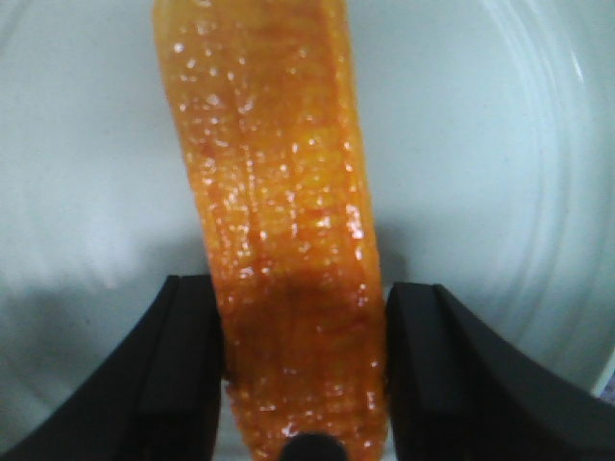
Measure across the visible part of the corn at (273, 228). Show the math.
Real size ≈ 3.5 cm
Edge pixels: (205, 238), (371, 216)
Apparent size = √((371 − 205)² + (238 − 216)²) = 167 px
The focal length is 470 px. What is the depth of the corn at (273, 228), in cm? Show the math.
Depth = focal length × real size ÷ apparent size = 470 × 3.5 ÷ 167 = 9.9 cm
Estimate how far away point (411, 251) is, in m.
0.138
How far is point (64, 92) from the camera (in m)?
0.122
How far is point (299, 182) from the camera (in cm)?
9.5
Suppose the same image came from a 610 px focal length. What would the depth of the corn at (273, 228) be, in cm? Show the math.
Depth = focal length × real size ÷ apparent size = 610 × 3.5 ÷ 167 = 12.8 cm
